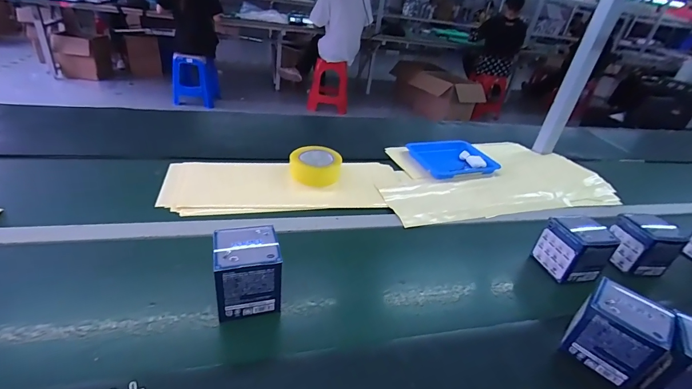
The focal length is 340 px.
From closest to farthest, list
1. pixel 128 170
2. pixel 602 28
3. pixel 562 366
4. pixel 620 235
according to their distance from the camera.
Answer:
pixel 562 366, pixel 620 235, pixel 128 170, pixel 602 28

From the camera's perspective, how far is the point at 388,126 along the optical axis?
1.322m

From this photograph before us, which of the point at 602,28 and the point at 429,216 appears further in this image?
the point at 602,28

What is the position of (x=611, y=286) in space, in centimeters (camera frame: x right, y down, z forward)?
(36.3, 12.6, 46.5)

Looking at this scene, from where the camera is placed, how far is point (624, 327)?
0.408 meters

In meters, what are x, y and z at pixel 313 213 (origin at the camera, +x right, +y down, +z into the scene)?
(-0.066, 0.037, 0.678)

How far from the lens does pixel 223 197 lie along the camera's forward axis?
0.686 metres

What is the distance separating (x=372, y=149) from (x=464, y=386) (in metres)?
1.032

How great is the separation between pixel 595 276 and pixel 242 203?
67.4cm

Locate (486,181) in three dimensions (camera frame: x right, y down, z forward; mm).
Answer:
(331, -30, 798)

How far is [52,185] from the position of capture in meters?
0.677

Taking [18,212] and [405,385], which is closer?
[405,385]

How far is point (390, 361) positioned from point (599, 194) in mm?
815

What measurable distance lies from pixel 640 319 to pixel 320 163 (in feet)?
2.040

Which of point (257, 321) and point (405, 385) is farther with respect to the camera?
point (257, 321)

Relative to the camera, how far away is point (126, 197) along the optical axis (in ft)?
2.165

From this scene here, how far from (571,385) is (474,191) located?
0.464 metres

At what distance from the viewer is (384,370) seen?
1.373ft

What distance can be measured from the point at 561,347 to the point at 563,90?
80.4 centimetres

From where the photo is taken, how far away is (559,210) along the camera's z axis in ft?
2.727

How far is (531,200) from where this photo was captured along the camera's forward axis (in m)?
0.796

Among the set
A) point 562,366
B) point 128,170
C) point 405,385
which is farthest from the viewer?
point 128,170

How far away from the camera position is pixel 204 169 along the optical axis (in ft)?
2.432
